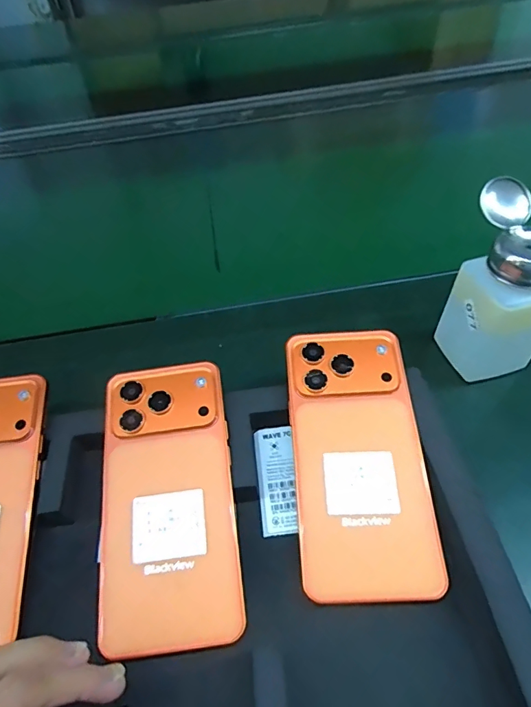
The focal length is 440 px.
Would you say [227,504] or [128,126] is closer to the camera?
[227,504]

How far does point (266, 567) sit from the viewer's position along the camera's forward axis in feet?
0.80

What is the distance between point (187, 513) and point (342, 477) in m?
0.09

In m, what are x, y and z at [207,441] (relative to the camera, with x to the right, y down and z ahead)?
(-0.036, 0.054, 0.270)

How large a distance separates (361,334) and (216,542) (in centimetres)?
16.1

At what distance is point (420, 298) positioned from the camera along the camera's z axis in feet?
1.21

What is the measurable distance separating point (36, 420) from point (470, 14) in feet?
7.45

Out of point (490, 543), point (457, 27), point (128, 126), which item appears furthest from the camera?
point (457, 27)

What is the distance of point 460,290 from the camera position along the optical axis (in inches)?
12.20

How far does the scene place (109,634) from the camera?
220 mm

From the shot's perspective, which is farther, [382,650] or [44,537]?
[44,537]

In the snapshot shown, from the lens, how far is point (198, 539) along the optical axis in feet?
0.79

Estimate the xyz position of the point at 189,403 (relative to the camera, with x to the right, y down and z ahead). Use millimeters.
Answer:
(-48, 32, 280)

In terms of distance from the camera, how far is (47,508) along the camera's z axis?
10.01 inches

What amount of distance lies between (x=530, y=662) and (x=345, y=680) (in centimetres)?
8.4

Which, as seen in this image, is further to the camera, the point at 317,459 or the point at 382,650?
the point at 317,459

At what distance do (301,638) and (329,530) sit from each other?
0.177ft

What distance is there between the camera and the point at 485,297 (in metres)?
0.29

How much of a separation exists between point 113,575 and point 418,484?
17.7 cm

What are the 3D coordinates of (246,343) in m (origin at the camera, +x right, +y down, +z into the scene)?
(-0.016, -0.008, 0.372)

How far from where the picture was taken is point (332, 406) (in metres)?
0.28

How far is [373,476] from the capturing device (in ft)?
0.84

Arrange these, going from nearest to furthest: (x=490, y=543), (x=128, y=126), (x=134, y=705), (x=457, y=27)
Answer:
1. (x=134, y=705)
2. (x=490, y=543)
3. (x=128, y=126)
4. (x=457, y=27)
